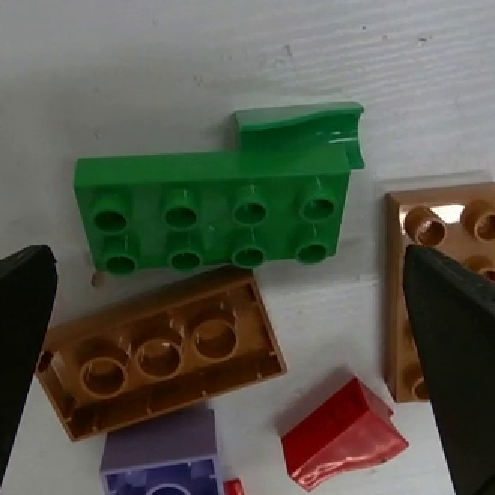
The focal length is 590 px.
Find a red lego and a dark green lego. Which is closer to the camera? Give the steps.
Red lego: at (349, 435), depth ~ 16.8 cm
Dark green lego: at (262, 202), depth ~ 13.5 cm
Compare the depths: 13.5 < 16.8
Answer: dark green lego
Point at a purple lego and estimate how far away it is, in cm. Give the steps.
Pixel: (161, 473)
Endpoints: (105, 491), (221, 474)
Size in pixels = sqrt((221 - 105)**2 + (491 - 474)**2) = 117 px
Real size ~ 3.1 cm
Depth = focal length * real size / size in pixels = 590 * 3.1 / 117 = 15.6 cm
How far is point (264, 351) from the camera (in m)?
0.163
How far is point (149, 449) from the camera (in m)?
0.160
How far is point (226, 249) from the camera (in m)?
0.147
